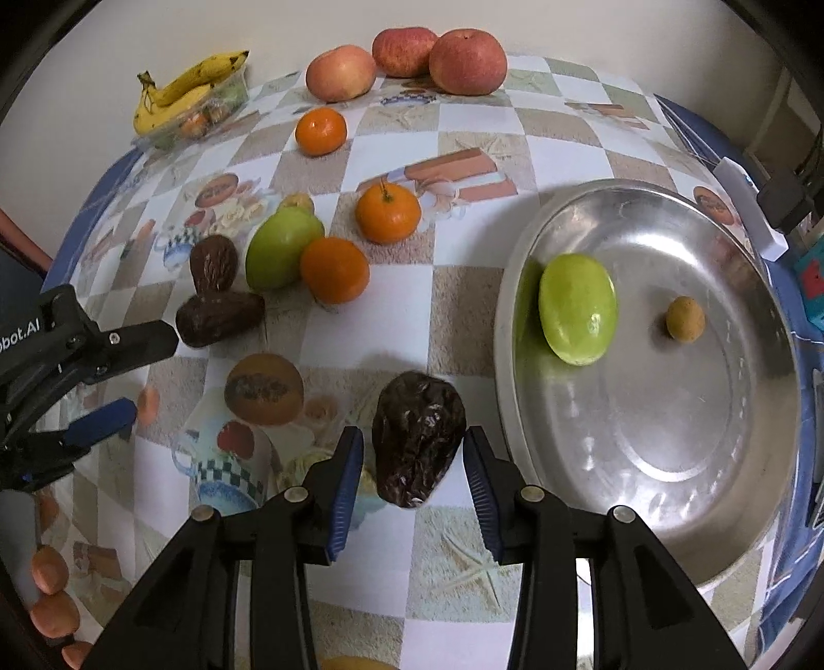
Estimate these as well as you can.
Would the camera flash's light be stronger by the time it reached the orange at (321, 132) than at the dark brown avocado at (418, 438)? no
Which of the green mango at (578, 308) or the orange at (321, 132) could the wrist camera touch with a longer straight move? the orange
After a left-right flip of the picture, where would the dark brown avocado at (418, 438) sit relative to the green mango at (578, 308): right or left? right
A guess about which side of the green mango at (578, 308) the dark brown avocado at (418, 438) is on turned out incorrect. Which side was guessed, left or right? right
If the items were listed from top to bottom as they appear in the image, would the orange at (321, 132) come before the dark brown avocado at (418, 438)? yes
